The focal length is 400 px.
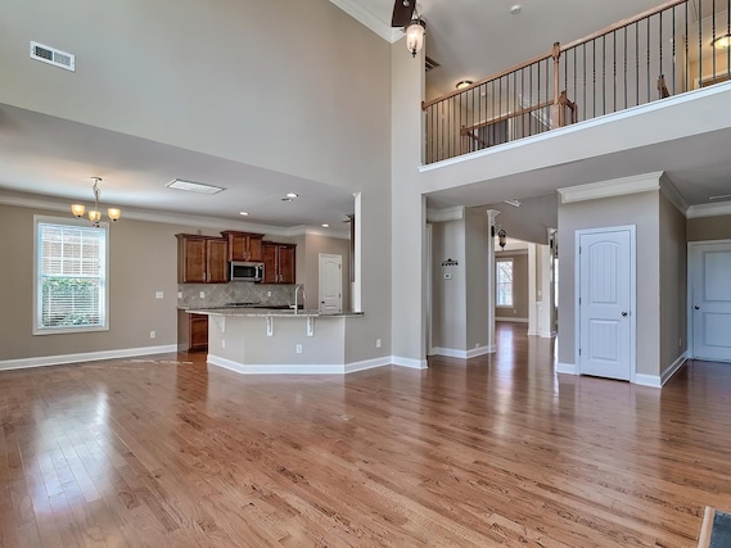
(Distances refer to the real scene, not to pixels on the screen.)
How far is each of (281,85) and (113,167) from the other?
2.14 metres

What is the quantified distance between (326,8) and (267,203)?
112 inches

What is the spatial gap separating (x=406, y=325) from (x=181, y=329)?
14.7 ft

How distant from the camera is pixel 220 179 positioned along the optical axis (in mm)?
4958

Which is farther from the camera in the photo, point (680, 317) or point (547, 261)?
point (547, 261)

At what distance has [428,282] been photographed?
673 cm

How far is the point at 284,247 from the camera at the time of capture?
9.14 metres

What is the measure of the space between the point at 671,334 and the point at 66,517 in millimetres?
6705

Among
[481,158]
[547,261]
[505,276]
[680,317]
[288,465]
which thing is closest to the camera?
[288,465]

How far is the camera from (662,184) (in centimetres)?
490

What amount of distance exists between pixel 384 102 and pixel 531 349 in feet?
17.5

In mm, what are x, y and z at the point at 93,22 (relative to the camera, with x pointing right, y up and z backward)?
(-2328, 2153, -3393)

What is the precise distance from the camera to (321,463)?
8.93 ft

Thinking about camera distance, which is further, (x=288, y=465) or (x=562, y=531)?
(x=288, y=465)

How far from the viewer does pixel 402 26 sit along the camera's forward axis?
4.45m

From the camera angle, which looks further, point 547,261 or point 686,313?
point 547,261

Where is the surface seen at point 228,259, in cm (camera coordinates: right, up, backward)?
(-283, 29, -818)

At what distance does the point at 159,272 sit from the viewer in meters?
7.42

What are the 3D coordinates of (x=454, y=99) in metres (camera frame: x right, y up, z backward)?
(1.66, 3.28, -7.50)

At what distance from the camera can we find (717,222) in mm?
6487

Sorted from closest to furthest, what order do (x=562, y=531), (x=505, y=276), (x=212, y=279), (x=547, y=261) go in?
(x=562, y=531)
(x=212, y=279)
(x=547, y=261)
(x=505, y=276)

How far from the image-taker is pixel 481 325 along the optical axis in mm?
7122

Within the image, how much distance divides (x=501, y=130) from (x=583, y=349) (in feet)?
16.6
